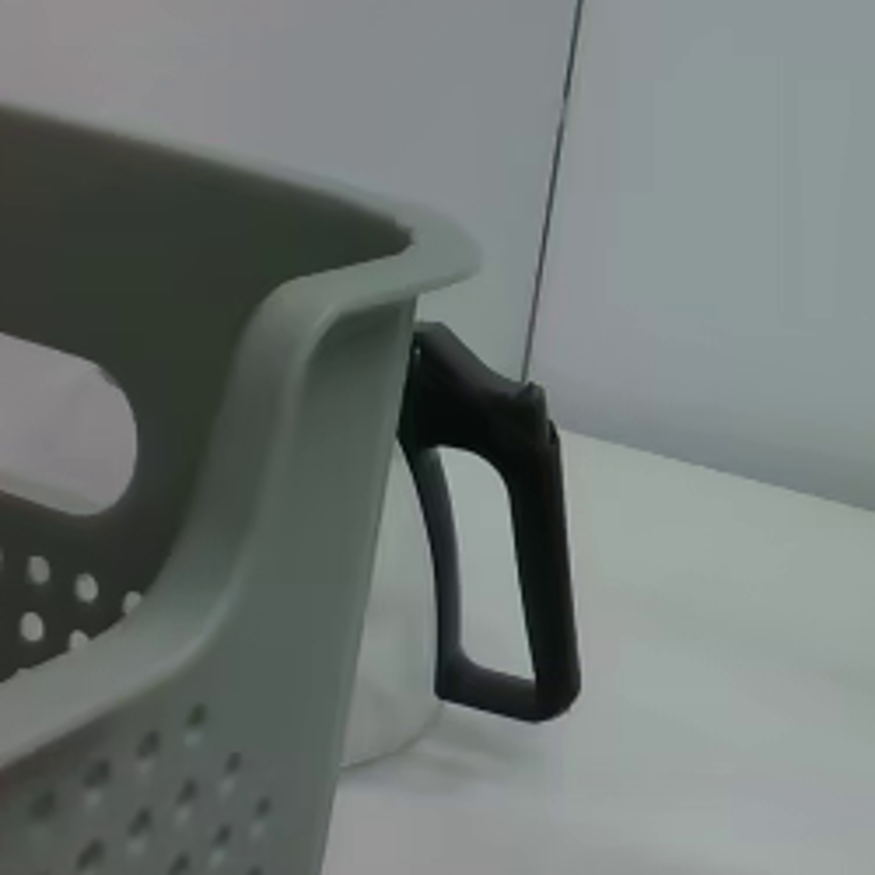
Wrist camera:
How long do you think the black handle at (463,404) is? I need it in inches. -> ~4.1 in
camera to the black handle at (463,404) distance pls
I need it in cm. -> ~55.5 cm
